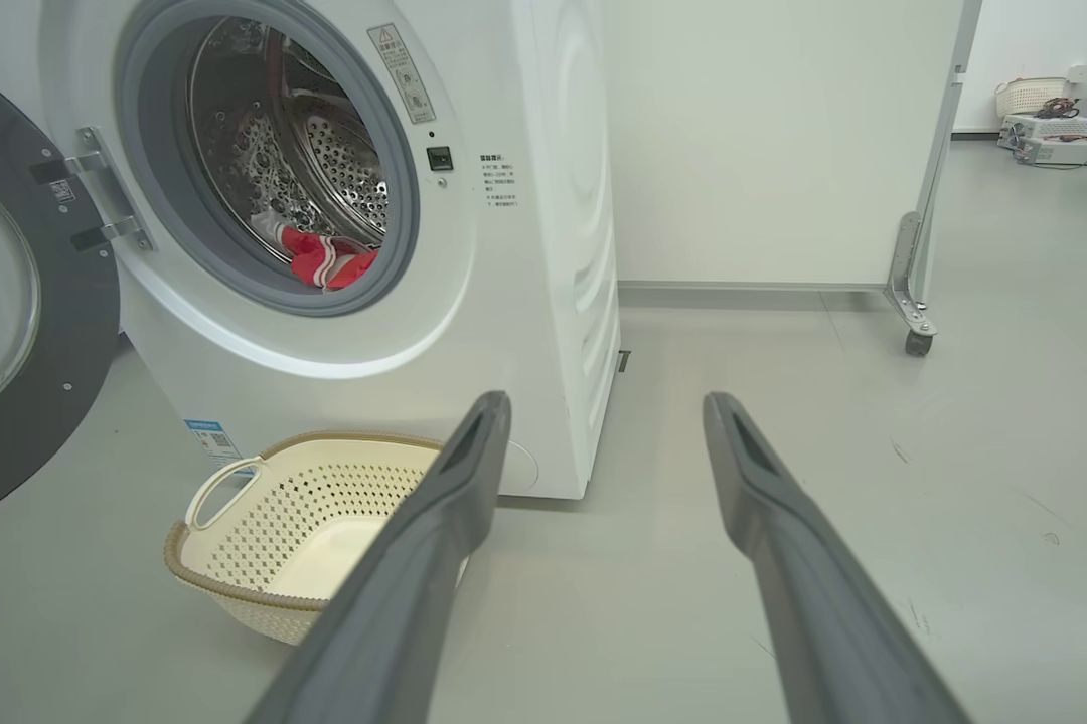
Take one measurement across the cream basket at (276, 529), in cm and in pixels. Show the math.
True span ≈ 24.5 cm
Endpoints: (220, 605), (348, 433)
Span in pixels = √((348 − 220)² + (605 − 433)²) = 214 px
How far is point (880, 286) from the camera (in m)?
1.07
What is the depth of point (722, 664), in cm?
51.7
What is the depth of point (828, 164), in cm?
96.0
